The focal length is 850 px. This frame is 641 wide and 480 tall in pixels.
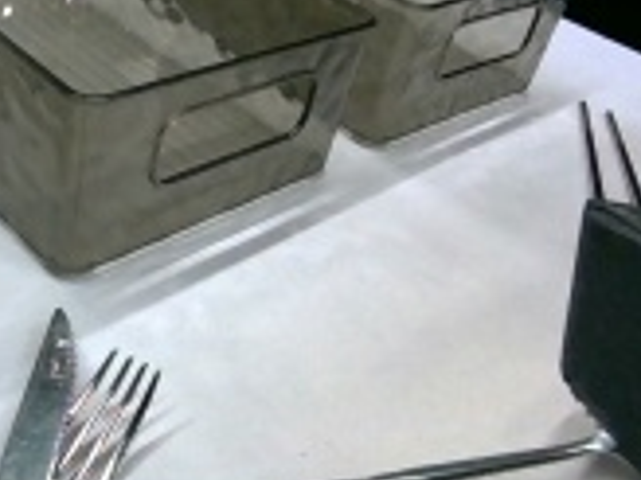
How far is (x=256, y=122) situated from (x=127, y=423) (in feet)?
0.642

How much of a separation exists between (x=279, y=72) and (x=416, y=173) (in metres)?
0.120

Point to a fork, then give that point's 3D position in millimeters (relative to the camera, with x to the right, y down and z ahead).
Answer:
(95,423), at (-68, 56, 253)

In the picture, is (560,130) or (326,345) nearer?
(326,345)

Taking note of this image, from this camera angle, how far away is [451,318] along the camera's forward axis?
1.109 feet

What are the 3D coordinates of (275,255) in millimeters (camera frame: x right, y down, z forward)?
(-19, 6, 339)

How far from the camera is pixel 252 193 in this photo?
0.356 meters

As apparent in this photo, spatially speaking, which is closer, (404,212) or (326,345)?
(326,345)

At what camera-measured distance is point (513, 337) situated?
33.9 centimetres

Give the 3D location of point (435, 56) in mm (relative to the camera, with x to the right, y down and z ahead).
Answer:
(53, -87, 410)

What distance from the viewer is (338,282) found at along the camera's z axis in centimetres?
33.7

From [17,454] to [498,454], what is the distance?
0.502 ft

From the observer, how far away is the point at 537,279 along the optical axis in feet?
1.225

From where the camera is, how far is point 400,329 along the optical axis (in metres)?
0.325

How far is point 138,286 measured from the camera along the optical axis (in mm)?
304

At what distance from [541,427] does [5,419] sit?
6.98 inches

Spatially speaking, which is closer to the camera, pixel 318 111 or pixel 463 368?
pixel 463 368

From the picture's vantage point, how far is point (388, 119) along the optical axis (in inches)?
16.43
